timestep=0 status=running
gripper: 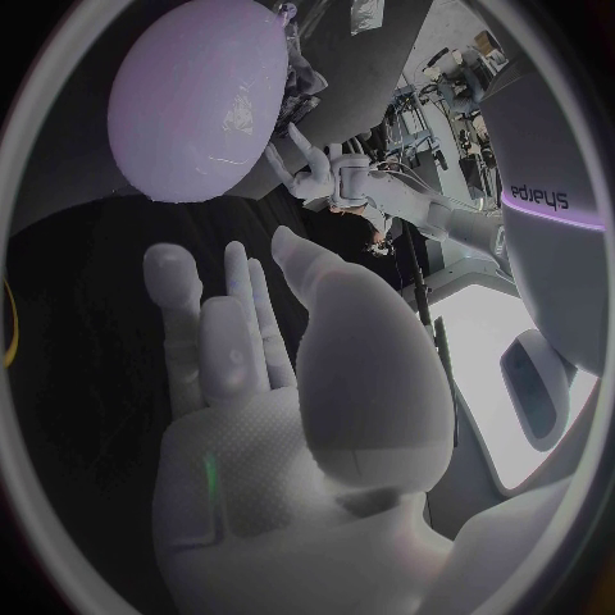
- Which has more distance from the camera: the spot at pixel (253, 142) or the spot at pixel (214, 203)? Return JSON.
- {"value": "spot at pixel (214, 203)"}
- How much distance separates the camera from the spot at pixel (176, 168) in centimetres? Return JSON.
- {"value_cm": 9.2}
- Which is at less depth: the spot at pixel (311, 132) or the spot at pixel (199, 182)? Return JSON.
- {"value": "spot at pixel (199, 182)"}
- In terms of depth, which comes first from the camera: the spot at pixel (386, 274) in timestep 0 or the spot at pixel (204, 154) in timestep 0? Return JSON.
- {"value": "spot at pixel (204, 154) in timestep 0"}
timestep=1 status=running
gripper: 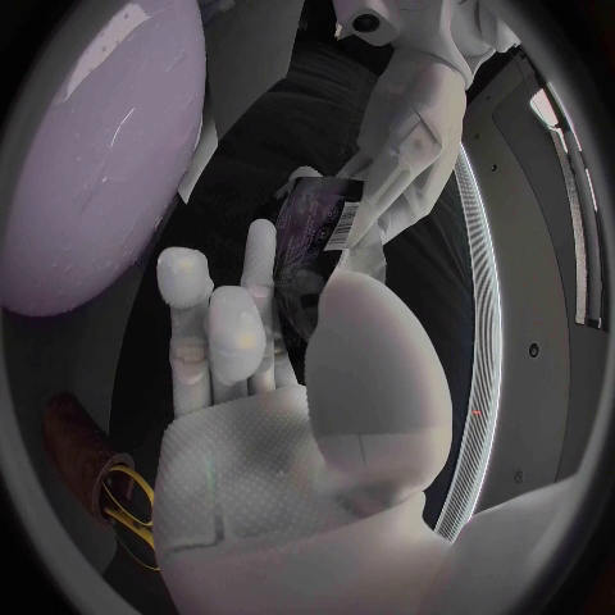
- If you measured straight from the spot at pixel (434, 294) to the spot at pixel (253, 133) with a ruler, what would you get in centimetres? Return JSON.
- {"value_cm": 123.7}
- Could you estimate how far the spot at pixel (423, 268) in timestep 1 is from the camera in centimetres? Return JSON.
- {"value_cm": 85.3}
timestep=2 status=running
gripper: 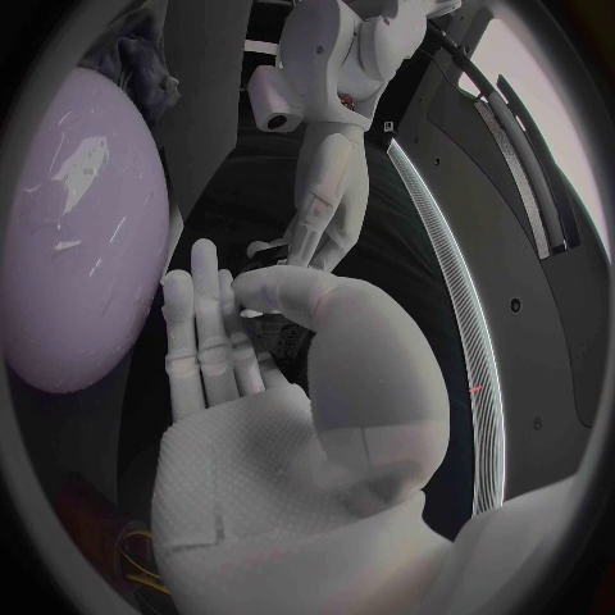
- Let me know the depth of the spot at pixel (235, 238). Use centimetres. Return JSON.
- {"value_cm": 75.0}
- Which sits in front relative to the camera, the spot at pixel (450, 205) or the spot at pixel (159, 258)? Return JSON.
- {"value": "spot at pixel (159, 258)"}
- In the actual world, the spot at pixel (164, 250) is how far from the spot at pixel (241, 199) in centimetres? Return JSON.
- {"value_cm": 92.6}
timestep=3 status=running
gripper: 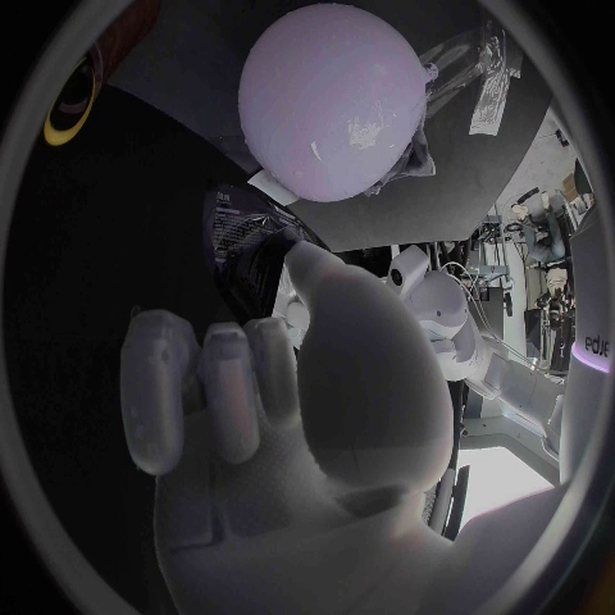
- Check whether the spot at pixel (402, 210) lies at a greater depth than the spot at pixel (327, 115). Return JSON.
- {"value": true}
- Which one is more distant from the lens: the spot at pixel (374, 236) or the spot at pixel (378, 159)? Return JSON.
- {"value": "spot at pixel (374, 236)"}
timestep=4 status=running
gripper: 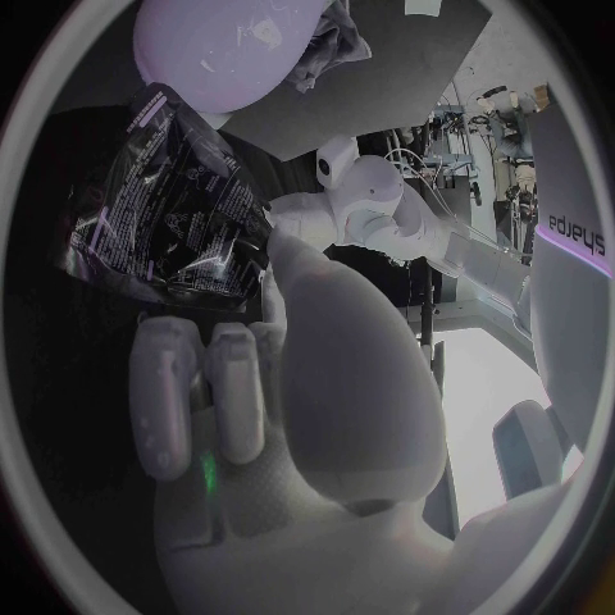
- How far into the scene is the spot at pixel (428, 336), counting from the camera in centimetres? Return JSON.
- {"value_cm": 52.5}
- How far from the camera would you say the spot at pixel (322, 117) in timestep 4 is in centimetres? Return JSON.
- {"value_cm": 38.4}
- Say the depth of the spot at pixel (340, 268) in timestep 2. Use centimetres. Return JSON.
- {"value_cm": 87.3}
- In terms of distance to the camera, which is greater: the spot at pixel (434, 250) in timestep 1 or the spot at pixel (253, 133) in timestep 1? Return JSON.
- {"value": "spot at pixel (434, 250) in timestep 1"}
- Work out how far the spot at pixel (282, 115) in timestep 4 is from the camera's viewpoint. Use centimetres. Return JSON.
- {"value_cm": 34.9}
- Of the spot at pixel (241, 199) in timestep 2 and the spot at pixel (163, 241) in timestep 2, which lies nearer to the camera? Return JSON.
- {"value": "spot at pixel (163, 241) in timestep 2"}
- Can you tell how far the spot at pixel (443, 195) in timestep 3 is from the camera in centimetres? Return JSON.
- {"value_cm": 31.7}
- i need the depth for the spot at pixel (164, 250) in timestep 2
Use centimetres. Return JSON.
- {"value_cm": 9.6}
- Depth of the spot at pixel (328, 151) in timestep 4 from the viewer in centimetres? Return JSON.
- {"value_cm": 19.4}
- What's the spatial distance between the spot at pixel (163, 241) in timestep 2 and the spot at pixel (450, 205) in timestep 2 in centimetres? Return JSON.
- {"value_cm": 195.2}
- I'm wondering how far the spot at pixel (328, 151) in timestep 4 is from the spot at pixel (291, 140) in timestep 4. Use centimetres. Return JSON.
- {"value_cm": 41.5}
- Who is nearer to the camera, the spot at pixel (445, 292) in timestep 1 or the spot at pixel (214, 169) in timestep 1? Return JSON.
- {"value": "spot at pixel (214, 169) in timestep 1"}
